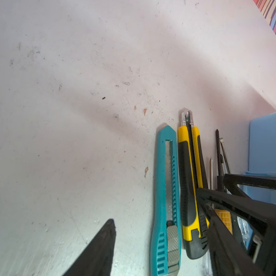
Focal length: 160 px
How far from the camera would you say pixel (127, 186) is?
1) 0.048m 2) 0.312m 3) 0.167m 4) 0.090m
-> 3) 0.167m
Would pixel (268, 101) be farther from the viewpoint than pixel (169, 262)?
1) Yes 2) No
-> 1) Yes
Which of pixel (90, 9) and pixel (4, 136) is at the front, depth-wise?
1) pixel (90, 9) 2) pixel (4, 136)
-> 2) pixel (4, 136)
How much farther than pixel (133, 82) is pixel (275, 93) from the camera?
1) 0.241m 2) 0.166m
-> 2) 0.166m
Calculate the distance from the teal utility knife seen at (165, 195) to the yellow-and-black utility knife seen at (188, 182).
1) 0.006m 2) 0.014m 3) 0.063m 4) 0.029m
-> 4) 0.029m
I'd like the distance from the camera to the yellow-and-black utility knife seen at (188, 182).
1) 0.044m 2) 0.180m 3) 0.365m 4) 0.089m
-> 2) 0.180m
